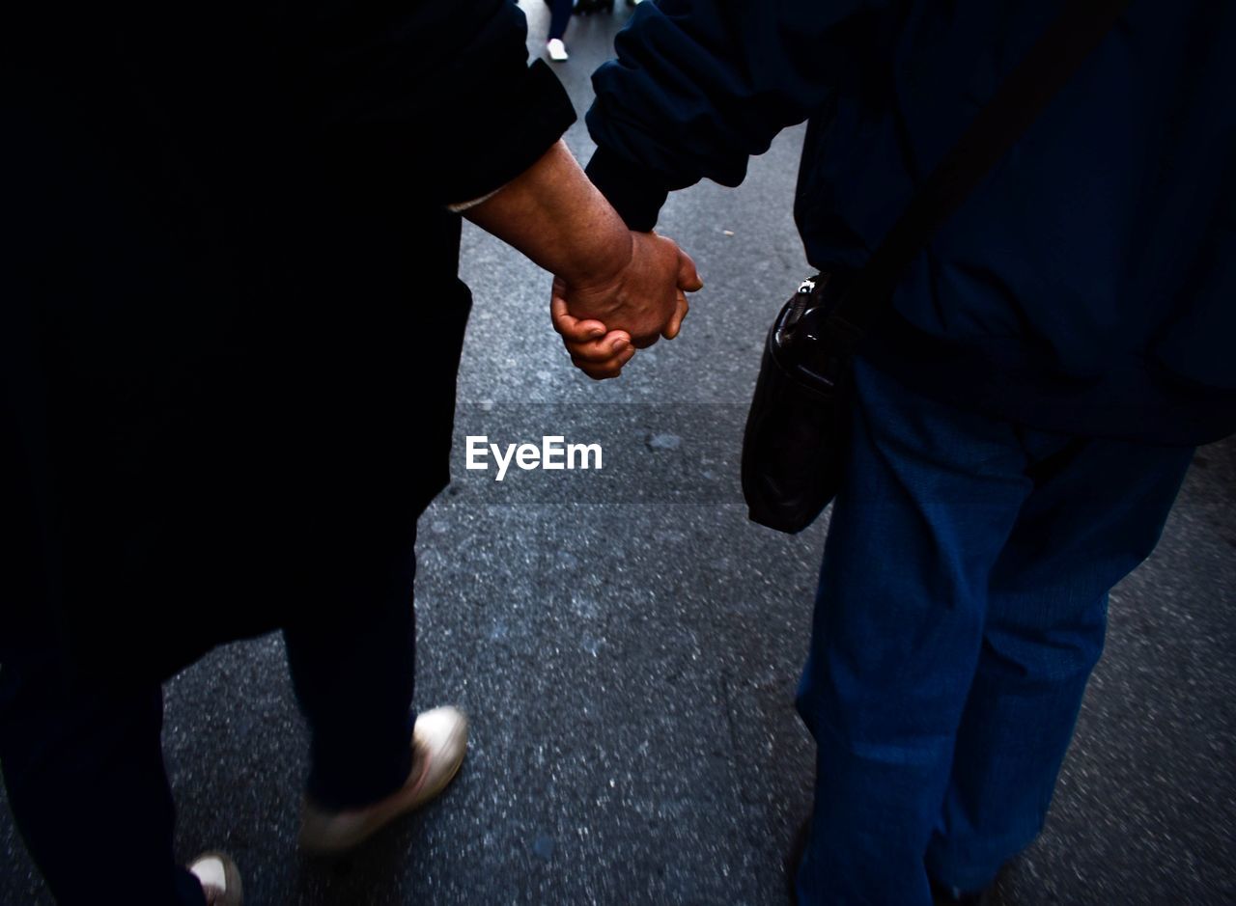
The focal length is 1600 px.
Q: Camera-to-jacket sleeve cuff located at (512,138) range?
[A] 31.5 ft
[B] 4.5 ft
[C] 8.5 ft
[D] 16.4 ft
A: [B] 4.5 ft
Q: the depth at the white sneaker located at (414,794)?
[A] 4.4 ft
[B] 6.6 ft
A: [B] 6.6 ft
Q: Estimate the camera's range to the surface at (362,743).
[A] 1.7 ft
[B] 6.2 ft
[C] 3.3 ft
A: [B] 6.2 ft
Q: Is the surface at (282,276) nearer to the point the photo was taken from than the surface at (707,740)?
[A] Yes
[B] No
A: [A] Yes
Q: Give me the range from the camera to the surface at (92,493).
[A] 4.4 ft
[B] 1.0 ft
[C] 9.1 ft
[D] 2.1 ft
A: [A] 4.4 ft
Q: Could you tell me how far apart the white sneaker located at (414,794) and the jacket sleeve cuff located at (512,138) really are?
[A] 4.7 ft
[B] 3.2 ft
A: [B] 3.2 ft
Q: Please give distance of the surface at (707,740) from the surface at (92,493).
[A] 3.5 ft
[B] 2.0 ft
A: [A] 3.5 ft
